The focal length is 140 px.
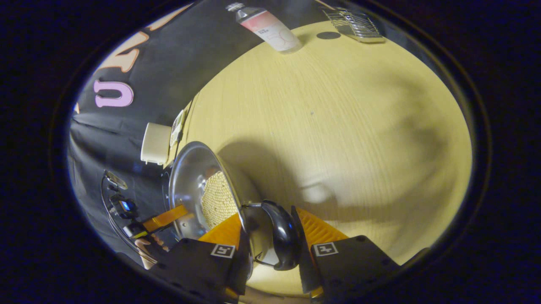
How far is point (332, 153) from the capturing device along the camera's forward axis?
0.139 meters

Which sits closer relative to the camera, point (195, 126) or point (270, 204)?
point (270, 204)

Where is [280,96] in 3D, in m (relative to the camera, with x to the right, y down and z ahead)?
(0.015, -0.105, 0.196)

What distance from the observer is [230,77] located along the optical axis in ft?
1.029

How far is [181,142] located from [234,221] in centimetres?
49.8

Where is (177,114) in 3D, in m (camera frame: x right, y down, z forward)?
(-0.486, -0.244, 0.553)

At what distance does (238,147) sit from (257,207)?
146mm

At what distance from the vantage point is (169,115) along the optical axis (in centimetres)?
53.9

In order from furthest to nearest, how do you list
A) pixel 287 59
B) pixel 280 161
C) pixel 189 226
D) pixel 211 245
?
pixel 189 226 → pixel 287 59 → pixel 280 161 → pixel 211 245

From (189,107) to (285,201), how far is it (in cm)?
57.2

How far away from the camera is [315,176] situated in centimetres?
14.8

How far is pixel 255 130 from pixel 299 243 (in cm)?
18.8

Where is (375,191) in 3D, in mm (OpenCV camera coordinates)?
(108, 43, 104)

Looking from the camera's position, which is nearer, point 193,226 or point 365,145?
point 365,145

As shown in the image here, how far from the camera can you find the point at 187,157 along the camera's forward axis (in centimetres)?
23.4

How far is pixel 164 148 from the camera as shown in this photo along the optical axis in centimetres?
57.3

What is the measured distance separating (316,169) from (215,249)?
0.437 feet

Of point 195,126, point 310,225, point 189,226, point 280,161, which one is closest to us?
point 310,225

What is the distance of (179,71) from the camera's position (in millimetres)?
303

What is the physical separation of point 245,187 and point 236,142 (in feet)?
0.390

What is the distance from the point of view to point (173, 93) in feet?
1.328

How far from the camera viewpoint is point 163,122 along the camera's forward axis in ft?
1.889

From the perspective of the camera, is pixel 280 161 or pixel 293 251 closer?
pixel 293 251
